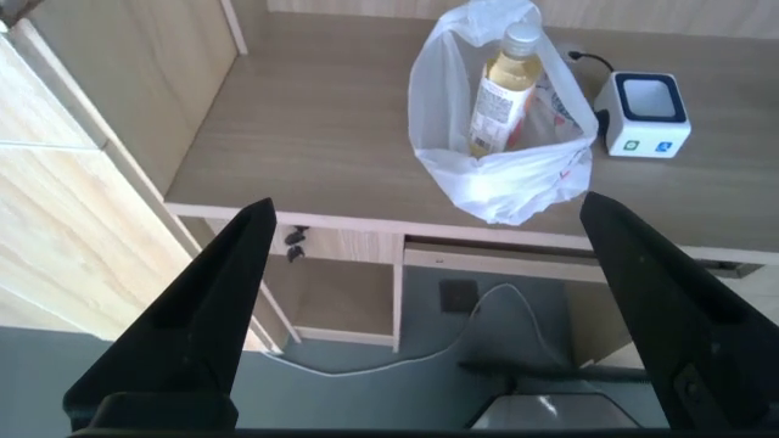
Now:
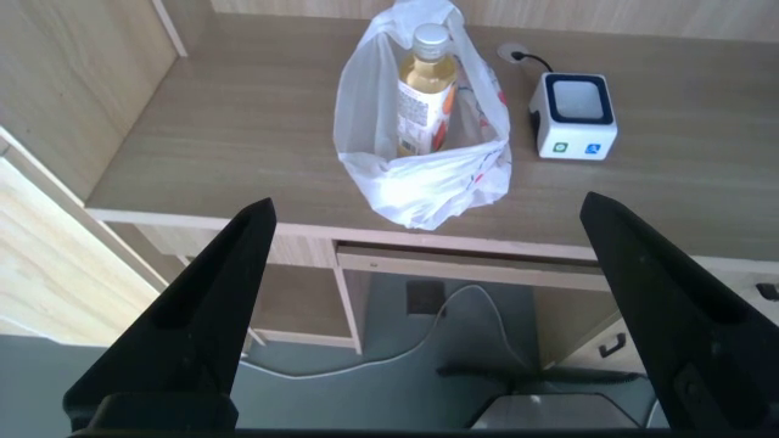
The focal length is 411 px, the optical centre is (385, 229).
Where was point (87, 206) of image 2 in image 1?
[165, 200]
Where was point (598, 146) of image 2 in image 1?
[669, 144]
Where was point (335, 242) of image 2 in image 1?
[405, 238]
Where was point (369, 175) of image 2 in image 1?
[455, 171]
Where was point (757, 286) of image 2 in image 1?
out of view
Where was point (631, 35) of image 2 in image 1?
[684, 35]
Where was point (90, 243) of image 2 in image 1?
[163, 238]
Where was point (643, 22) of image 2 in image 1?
[698, 22]
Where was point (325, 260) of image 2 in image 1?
[391, 256]
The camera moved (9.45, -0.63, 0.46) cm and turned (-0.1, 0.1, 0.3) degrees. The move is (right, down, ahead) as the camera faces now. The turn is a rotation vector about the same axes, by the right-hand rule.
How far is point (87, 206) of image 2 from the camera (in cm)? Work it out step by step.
Match in image 1: (165, 200)
Lens distortion: small
Corrected for the turn = (165, 200) rotated by (0.1, -0.1, -0.3) degrees = (164, 200)
Disparity in x = 164 - 87 = 77 px
Pixels from centre = 164 - 385 = -221 px
Depth = (focal length * move right - pixels from centre * move ahead) / disparity = (411 * 9.45 - (-221) * 0.46) / 77 = (3883.95 - (-101.66)) / 77 = 3985.61 / 77 = 51.8 cm
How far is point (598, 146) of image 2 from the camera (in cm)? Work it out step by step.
Match in image 1: (669, 144)
Lens distortion: small
Corrected for the turn = (669, 144) rotated by (0.1, -0.1, -0.3) degrees = (668, 142)
Disparity in x = 668 - 598 = 70 px
Pixels from centre = 668 - 385 = 283 px
Depth = (focal length * move right - pixels from centre * move ahead) / disparity = (411 * 9.45 - 283 * 0.46) / 70 = (3883.95 - 130.18) / 70 = 3753.77 / 70 = 53.6 cm
